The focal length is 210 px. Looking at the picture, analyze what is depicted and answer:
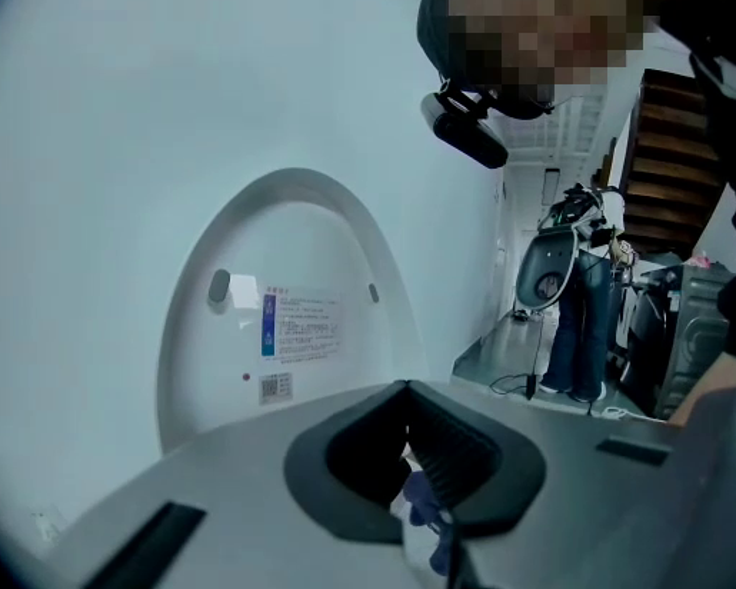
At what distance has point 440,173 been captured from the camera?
0.699 m

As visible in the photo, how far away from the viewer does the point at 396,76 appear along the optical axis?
0.424m

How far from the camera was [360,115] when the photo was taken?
37.0 centimetres

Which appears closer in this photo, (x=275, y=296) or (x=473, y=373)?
(x=275, y=296)

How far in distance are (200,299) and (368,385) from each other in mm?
304

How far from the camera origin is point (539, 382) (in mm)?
1038

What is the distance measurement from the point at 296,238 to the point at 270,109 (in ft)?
0.654

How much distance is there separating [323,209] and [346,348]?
0.231 meters

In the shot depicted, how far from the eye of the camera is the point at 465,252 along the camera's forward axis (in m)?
1.052

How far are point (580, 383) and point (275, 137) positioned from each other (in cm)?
164.9

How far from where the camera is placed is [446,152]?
0.721m

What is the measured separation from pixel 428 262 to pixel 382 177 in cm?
33.9

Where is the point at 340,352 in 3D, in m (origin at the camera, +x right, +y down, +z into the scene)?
(-0.045, 0.095, 0.353)

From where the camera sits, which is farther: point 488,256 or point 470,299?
point 488,256

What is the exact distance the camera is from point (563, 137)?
4.410 feet

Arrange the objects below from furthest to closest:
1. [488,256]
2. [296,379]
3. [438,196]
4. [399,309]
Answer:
[488,256] > [438,196] > [399,309] > [296,379]

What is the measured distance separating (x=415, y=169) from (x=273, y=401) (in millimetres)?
637

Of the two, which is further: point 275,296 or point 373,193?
point 373,193

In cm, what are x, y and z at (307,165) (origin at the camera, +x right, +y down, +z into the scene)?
(-10.2, -20.5, 31.1)

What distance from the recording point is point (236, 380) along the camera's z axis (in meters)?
0.232

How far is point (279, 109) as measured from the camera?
25.3 centimetres

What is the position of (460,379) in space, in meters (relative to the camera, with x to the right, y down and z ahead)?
(0.568, 0.548, 1.243)

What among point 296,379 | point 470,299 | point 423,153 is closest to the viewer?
point 296,379
